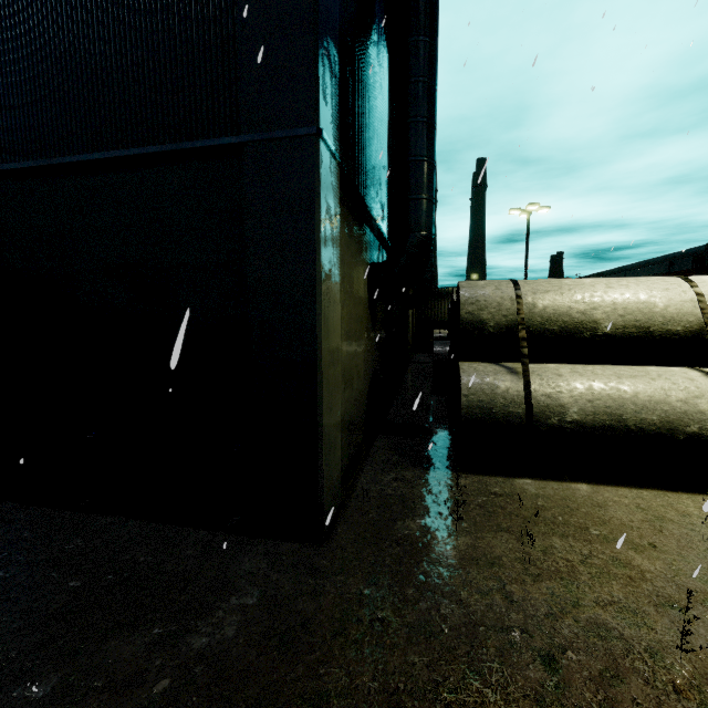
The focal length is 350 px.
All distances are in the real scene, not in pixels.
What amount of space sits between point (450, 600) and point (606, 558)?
2.17 m

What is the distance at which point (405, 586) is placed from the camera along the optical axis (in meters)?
3.87

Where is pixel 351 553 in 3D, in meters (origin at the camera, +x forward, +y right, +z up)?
(4.41, -0.03, -2.49)

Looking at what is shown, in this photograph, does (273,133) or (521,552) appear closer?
(273,133)

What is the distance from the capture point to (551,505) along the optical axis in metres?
5.54

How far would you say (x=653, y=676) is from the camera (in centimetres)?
291

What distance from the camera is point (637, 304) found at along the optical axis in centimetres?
675

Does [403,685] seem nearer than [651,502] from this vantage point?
Yes

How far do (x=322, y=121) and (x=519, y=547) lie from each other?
5826mm

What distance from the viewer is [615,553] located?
4.41 metres

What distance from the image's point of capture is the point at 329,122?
450cm

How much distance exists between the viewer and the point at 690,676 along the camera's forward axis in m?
2.91

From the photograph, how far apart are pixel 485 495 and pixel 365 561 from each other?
257 cm

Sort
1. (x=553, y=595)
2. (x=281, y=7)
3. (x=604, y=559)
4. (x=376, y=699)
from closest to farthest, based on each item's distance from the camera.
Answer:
(x=376, y=699) < (x=553, y=595) < (x=281, y=7) < (x=604, y=559)

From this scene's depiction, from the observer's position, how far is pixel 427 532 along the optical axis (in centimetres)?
484

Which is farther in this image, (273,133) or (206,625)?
(273,133)

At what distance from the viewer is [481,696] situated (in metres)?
2.76

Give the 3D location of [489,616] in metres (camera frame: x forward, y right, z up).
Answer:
(3.49, 1.33, -2.59)

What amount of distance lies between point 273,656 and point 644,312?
7.92 m

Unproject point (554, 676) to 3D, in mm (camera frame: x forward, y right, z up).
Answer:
(2908, 1649, -2649)

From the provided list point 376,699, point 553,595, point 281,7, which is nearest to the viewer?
point 376,699

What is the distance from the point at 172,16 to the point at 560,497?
887 cm

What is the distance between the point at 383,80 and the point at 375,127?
2424mm
